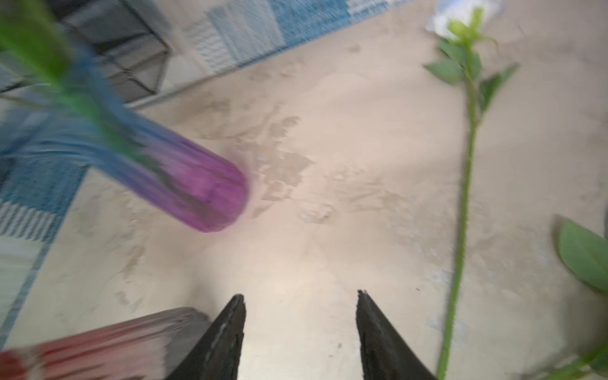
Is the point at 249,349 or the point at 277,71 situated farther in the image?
the point at 277,71

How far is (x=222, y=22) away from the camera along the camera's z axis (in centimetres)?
44.4

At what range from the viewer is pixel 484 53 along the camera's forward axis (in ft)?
0.910

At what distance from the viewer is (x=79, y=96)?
0.151 m

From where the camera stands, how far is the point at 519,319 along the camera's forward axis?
0.576 ft

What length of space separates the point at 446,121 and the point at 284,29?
1.201 ft

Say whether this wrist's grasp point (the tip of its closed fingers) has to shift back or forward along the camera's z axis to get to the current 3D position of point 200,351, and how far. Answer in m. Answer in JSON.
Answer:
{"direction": "back", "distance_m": 0.030}

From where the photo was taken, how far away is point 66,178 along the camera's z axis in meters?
0.601

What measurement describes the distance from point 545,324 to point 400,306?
0.344ft

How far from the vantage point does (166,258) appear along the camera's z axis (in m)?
0.350

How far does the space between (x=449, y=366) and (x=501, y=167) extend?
185mm

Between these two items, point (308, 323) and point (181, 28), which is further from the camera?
point (181, 28)

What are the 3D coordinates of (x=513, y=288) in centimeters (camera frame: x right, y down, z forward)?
(18.4, 8.1, 18.4)

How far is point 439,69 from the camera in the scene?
0.290 metres

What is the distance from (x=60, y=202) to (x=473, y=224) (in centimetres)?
90.8

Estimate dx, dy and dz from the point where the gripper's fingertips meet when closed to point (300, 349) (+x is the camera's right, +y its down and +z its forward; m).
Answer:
(0.001, 0.110, 0.132)

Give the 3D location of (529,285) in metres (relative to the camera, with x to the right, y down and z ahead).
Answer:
(0.195, 0.078, 0.181)

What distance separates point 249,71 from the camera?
47.1cm

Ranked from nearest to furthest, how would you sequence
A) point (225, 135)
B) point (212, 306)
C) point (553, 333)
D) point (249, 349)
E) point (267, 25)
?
1. point (553, 333)
2. point (249, 349)
3. point (212, 306)
4. point (225, 135)
5. point (267, 25)

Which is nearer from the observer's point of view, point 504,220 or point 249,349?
point 504,220

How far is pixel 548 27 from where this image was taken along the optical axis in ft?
0.845

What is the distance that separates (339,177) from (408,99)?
139 mm

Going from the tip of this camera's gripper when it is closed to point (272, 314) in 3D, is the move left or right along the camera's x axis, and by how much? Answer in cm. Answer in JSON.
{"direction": "left", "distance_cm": 3.2}

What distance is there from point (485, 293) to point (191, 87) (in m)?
0.654

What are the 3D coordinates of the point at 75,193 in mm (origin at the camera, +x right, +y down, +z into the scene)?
(-591, 16, 561)

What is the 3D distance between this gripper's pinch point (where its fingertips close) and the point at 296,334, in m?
0.172

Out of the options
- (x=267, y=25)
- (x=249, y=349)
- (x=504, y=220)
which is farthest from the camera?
(x=267, y=25)
